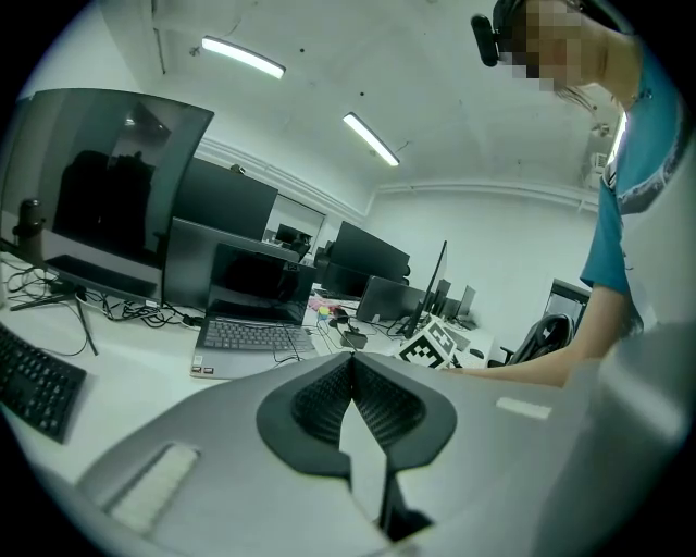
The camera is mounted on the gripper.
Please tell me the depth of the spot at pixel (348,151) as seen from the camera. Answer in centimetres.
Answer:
288.4 cm or so.
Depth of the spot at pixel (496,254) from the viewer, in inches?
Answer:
That's 73.7 in.
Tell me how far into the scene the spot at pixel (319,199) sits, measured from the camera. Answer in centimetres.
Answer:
It's 318.4 cm away.
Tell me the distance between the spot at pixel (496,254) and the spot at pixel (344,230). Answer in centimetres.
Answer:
Roughly 236.9 cm.
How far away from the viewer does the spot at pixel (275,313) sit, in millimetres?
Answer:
I'd say 495 mm.
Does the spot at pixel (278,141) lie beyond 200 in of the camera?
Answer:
no
